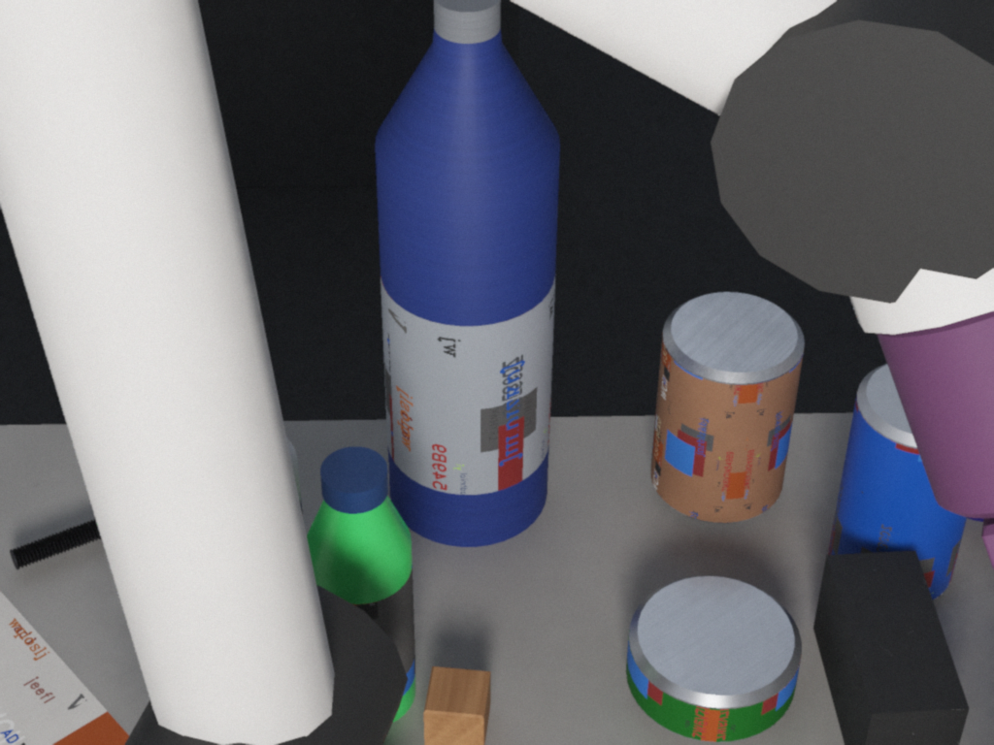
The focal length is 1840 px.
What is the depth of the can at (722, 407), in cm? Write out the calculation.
Real size ~ 12.5 cm
Edge pixels: (705, 521), (740, 293)
Apparent size = sqrt((740 - 705)**2 + (521 - 293)**2) = 231 px
Depth = focal length * real size / apparent size = 1840 * 12.5 / 231 = 99.6 cm
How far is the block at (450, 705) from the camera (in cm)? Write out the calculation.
Real size ~ 3.1 cm
Edge pixels: (425, 705), (489, 707)
Apparent size = sqrt((489 - 425)**2 + (707 - 705)**2) = 64 px
Depth = focal length * real size / apparent size = 1840 * 3.1 / 64 = 89.1 cm
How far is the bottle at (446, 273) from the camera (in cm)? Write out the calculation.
Real size ~ 8.5 cm
Edge pixels: (381, 273), (554, 273)
Apparent size = 554 - 381 = 173 px
Depth = focal length * real size / apparent size = 1840 * 8.5 / 173 = 90.4 cm
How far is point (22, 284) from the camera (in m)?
2.39
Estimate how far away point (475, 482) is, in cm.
96.1
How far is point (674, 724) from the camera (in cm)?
89.0
